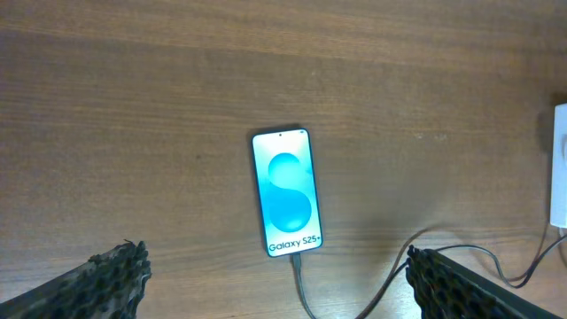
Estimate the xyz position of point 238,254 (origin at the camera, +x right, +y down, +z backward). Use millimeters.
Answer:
(-57, 119, -363)

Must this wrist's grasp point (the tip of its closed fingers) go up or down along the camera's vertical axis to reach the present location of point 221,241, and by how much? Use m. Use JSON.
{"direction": "down", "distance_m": 0.068}

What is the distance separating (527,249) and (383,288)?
0.899ft

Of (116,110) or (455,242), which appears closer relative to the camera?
(116,110)

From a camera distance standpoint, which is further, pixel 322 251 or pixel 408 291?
pixel 408 291

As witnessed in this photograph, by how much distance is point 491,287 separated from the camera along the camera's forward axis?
0.219 feet

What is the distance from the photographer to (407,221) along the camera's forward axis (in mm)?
419

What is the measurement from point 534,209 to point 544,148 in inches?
4.11

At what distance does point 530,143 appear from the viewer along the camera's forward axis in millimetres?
472

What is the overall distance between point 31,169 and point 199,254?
8.09 inches

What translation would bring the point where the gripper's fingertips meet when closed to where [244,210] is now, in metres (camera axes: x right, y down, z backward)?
(-0.048, 0.030, -0.269)

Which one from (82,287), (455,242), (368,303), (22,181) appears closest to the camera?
(82,287)

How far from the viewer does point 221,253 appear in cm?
35.8

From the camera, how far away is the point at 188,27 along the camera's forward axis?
0.343m

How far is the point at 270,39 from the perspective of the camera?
0.367m

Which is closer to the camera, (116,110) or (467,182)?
(116,110)

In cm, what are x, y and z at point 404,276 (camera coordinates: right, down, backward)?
(17.7, 17.2, -42.1)

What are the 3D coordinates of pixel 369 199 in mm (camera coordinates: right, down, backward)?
(121, 56, -404)

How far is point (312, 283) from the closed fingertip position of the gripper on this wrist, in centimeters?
32.3

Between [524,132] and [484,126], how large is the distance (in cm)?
8.5

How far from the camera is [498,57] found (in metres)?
0.453

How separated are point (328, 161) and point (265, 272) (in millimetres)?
167

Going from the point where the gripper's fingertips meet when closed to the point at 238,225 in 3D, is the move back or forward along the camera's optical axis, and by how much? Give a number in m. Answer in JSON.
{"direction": "forward", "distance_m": 0.267}

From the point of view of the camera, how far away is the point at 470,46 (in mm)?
440

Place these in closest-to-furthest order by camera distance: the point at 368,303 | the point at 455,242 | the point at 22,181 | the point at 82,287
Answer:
the point at 82,287 < the point at 22,181 < the point at 368,303 < the point at 455,242

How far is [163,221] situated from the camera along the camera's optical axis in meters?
0.341

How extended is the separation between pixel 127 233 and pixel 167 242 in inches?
1.84
